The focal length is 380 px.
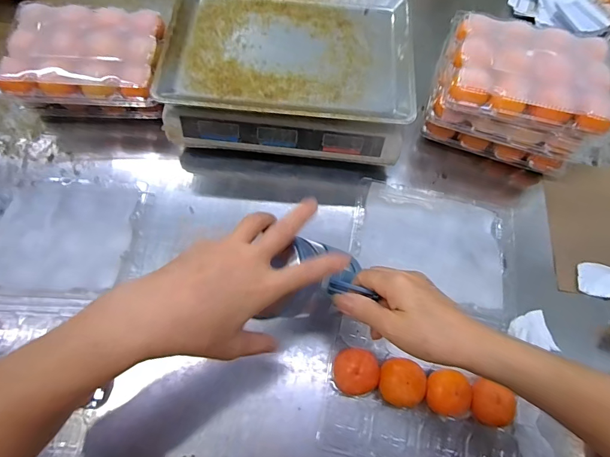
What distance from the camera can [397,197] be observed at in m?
0.56

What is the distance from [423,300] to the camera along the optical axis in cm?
28.2

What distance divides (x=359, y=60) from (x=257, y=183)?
0.23 meters

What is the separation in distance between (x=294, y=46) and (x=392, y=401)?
1.573ft

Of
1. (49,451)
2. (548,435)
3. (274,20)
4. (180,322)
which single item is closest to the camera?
(180,322)

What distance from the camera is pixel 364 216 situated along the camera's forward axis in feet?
1.76

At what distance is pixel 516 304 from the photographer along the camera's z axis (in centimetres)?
48.3

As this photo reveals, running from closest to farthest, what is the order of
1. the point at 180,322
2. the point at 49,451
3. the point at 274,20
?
the point at 180,322 → the point at 49,451 → the point at 274,20

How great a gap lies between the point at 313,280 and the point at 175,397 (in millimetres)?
280

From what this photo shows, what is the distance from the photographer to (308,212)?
313 millimetres

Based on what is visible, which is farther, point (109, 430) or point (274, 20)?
point (274, 20)

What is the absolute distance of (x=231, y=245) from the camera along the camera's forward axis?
0.901 ft

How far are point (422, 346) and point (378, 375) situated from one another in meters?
0.17

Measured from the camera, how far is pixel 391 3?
0.56m

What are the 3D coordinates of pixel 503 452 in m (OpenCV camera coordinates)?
(0.220, 0.249, 0.418)

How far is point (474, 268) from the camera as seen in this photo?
1.683 feet

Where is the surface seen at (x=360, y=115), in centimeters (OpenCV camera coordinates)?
(6.9, -14.2, 47.2)

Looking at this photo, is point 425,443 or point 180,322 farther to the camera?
point 425,443

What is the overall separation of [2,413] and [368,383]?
1.068 feet

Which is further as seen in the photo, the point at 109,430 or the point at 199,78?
the point at 199,78

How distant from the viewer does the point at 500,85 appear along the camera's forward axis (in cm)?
47.3

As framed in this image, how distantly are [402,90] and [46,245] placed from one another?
20.68 inches

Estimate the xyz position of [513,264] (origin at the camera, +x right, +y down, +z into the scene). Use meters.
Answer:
(0.284, 0.049, 0.512)
